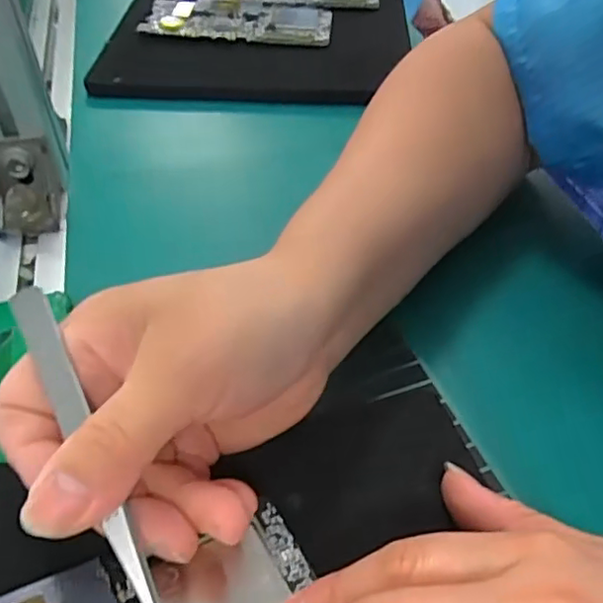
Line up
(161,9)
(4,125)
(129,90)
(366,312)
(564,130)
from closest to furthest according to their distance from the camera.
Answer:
(366,312)
(564,130)
(4,125)
(129,90)
(161,9)

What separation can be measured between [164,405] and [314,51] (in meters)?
0.396

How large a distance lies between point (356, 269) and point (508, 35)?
0.559 feet

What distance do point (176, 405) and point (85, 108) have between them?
13.82 inches

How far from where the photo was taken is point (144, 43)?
492 millimetres

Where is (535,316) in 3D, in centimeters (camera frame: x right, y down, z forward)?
(11.5, 0.8, 30.1)

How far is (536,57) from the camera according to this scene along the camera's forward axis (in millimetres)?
299

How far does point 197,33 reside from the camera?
509 mm

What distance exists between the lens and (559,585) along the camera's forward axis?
147mm

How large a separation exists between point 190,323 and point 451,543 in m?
0.101

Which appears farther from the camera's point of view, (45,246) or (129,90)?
(129,90)

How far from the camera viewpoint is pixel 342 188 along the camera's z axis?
0.269 metres

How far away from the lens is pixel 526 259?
0.327 metres

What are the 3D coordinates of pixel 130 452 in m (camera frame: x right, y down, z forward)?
(-0.047, 0.042, 0.167)

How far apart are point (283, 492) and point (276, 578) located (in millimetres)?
34

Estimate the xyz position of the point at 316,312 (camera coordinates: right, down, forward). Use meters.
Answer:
(0.005, 0.004, 0.209)

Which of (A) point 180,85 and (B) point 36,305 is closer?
(B) point 36,305

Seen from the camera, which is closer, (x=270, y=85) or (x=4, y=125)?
(x=4, y=125)

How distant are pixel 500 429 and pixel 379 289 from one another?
0.081 m

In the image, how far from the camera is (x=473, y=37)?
1.067 feet

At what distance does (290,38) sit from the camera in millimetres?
504

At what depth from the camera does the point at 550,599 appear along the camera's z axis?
144 millimetres

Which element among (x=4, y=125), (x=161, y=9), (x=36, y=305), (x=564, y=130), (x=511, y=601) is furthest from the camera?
(x=161, y=9)
